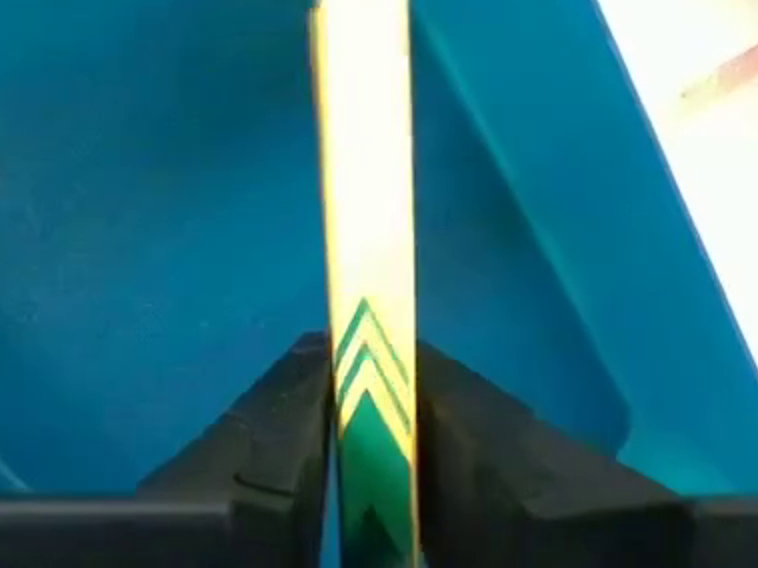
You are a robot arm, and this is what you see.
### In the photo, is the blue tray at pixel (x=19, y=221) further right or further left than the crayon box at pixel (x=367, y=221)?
left

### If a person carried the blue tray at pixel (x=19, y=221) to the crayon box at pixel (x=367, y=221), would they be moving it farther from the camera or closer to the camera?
closer

